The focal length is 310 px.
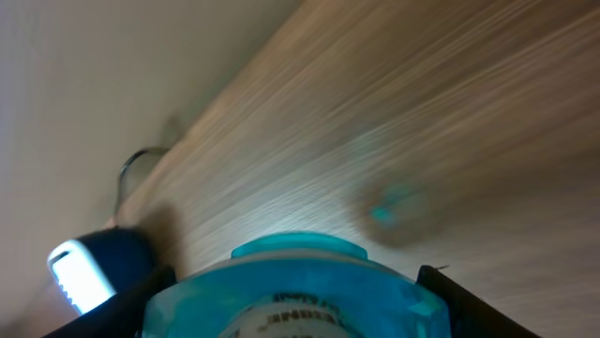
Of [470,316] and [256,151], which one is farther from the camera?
[256,151]

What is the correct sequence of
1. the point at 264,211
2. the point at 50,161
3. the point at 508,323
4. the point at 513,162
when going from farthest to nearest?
the point at 50,161 > the point at 264,211 > the point at 513,162 > the point at 508,323

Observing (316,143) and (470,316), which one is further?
(316,143)

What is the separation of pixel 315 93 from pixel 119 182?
31.1 cm

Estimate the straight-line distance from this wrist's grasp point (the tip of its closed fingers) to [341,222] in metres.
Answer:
0.13

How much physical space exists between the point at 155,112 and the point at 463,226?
0.29m

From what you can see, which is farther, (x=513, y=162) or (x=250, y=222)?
(x=250, y=222)

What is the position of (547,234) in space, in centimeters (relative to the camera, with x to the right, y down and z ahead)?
(12.6, 3.3, 15.1)

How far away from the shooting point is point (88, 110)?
0.27m

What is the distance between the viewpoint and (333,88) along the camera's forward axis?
0.22 metres

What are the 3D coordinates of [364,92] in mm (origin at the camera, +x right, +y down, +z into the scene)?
(46, -52, 208)

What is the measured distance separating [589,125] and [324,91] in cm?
14.9

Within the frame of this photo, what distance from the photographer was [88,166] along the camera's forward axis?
34.5cm

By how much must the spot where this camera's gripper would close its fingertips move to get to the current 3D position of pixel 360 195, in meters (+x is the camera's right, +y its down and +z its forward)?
(0.045, -0.016, 0.118)

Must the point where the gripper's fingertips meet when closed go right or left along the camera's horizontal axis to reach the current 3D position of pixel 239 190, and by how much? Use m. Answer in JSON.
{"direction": "left", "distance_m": 0.054}

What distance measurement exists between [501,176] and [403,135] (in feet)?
0.19

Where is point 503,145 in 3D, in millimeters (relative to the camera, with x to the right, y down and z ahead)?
(110, -12, 161)

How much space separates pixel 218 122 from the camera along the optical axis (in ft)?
0.99

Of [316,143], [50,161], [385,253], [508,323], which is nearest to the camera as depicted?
[508,323]

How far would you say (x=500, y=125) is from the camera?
0.529 feet

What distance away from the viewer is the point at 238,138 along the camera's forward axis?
286 mm

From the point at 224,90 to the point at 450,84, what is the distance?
0.20 m

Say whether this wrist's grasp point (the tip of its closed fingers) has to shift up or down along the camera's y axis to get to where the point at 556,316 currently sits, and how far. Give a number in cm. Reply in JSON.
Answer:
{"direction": "down", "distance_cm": 3.9}

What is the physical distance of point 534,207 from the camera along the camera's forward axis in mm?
154

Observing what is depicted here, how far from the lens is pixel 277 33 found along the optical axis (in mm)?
250

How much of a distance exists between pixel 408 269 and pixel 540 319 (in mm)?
68

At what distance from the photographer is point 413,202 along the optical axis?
0.19 m
